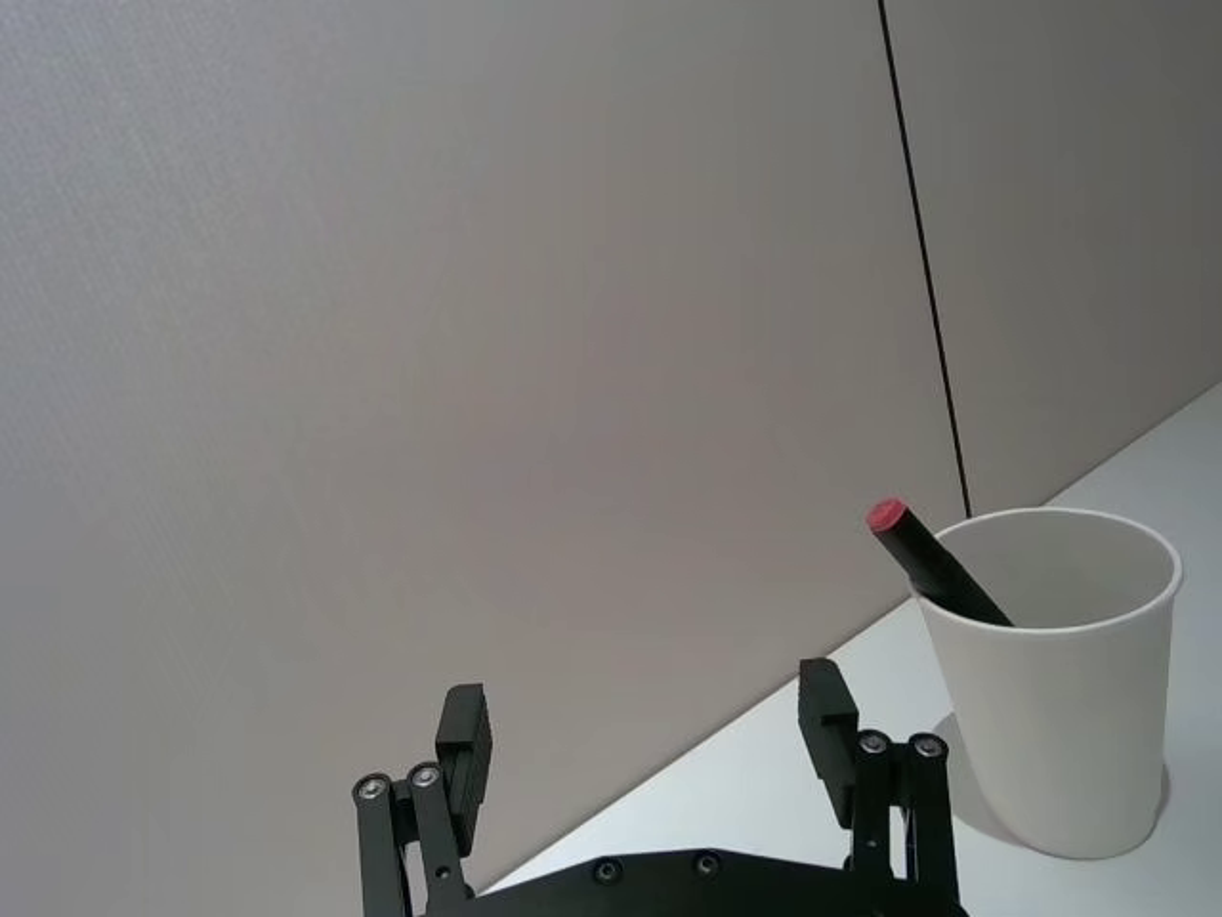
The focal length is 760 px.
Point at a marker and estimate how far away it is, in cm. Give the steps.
Location: (940, 577)
Edge pixels: (916, 590), (953, 557)
Apparent size = √((953 - 916)² + (590 - 557)²) = 50 px
Physical size ≈ 1.9 cm
Distance = focal length × physical size / apparent size = 760 × 1.9 / 50 = 28.9 cm
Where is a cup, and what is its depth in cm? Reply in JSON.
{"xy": [1058, 696], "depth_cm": 25.5}
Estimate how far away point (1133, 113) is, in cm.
53.5
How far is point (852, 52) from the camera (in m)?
0.415
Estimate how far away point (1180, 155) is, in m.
0.570
